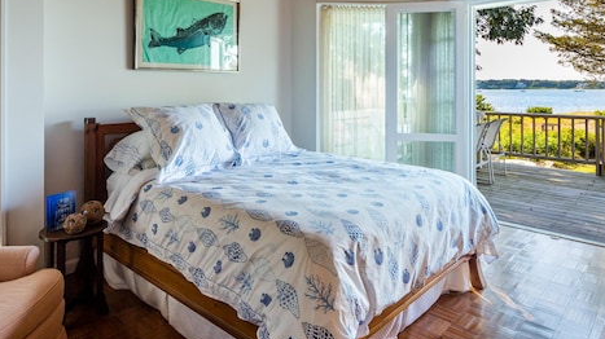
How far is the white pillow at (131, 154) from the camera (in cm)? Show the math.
Endpoints: (105, 165), (152, 140)
True size ≈ 34.3 cm
Size in the image = √((152 − 105)² + (165 − 140)²) = 53 px
Focal length ≈ 430 px
Distance = focal length × true size ÷ size in the image = 430 × 34.3 ÷ 53 = 278.3 cm
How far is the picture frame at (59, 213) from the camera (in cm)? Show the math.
Endpoints: (61, 192), (61, 229)
True size ≈ 21.4 cm
Size in the image = 229 − 192 = 37 px
Distance = focal length × true size ÷ size in the image = 430 × 21.4 ÷ 37 = 248.7 cm
